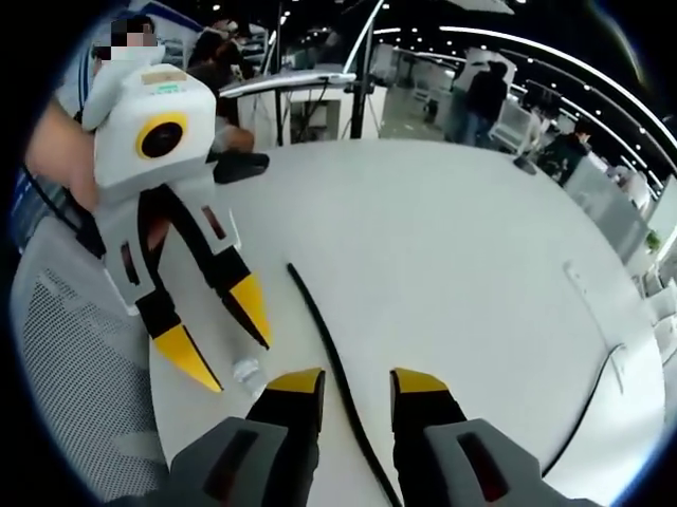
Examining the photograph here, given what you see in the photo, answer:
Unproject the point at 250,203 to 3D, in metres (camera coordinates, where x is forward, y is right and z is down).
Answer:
(0.272, -0.132, -0.080)

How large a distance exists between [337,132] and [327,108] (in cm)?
36.6

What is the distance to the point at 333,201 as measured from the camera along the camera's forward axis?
286 millimetres

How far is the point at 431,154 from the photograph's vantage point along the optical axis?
1.443 feet

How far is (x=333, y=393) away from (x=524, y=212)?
0.461 meters

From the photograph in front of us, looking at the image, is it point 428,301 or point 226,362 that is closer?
point 226,362

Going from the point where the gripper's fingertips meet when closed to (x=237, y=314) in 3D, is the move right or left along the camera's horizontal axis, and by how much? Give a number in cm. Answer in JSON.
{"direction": "left", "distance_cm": 7.6}

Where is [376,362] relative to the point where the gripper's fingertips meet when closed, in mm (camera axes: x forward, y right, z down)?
(37, 17, 16)

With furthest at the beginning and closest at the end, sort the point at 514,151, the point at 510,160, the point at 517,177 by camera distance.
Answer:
the point at 514,151 → the point at 510,160 → the point at 517,177

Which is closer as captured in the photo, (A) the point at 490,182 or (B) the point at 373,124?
(A) the point at 490,182

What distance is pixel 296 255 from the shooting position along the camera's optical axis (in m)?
0.224

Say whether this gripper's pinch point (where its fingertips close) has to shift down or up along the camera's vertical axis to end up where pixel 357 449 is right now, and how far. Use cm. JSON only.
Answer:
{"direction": "down", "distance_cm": 7.0}

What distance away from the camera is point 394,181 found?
1.102ft

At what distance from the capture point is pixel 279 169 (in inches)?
13.17

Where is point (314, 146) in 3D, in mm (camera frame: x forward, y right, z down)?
(402, -68, -234)

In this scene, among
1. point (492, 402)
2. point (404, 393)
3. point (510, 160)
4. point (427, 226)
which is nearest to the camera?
point (404, 393)

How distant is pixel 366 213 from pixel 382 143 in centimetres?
27.4

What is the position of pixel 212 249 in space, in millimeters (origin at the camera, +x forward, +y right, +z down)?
(119, -84, -8)

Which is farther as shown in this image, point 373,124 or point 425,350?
point 373,124

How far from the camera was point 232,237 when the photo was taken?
0.129 meters

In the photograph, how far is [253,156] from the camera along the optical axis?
0.309m

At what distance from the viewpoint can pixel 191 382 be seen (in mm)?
130

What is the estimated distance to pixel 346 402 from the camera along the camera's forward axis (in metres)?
0.140

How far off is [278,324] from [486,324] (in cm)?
19.6

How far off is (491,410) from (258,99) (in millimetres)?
1804

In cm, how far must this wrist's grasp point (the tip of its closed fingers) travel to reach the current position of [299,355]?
5.6

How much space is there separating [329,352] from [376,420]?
0.065 metres
